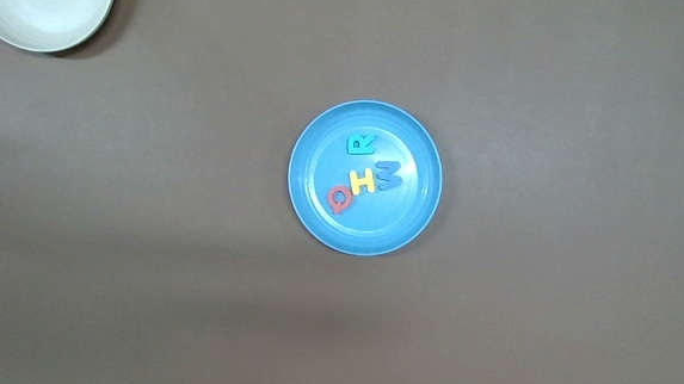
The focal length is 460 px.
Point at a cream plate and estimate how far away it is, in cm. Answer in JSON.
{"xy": [54, 4], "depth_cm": 59.8}
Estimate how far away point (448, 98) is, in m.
0.600
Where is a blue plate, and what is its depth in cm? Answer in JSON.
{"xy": [393, 225], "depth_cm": 61.6}
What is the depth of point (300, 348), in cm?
65.5
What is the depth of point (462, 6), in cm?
58.4
